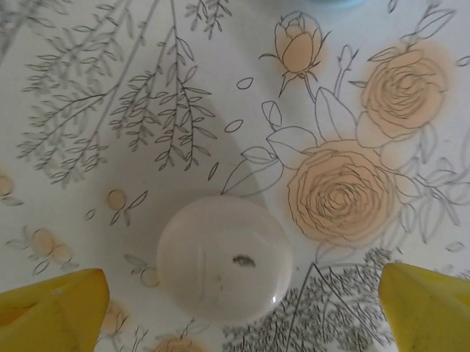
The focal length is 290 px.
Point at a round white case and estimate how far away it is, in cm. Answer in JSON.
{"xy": [223, 258], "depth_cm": 9.5}
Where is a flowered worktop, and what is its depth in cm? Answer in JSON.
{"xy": [111, 89], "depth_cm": 10.8}
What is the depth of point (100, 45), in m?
0.105
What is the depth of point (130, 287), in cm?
12.7
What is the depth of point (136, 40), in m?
0.103
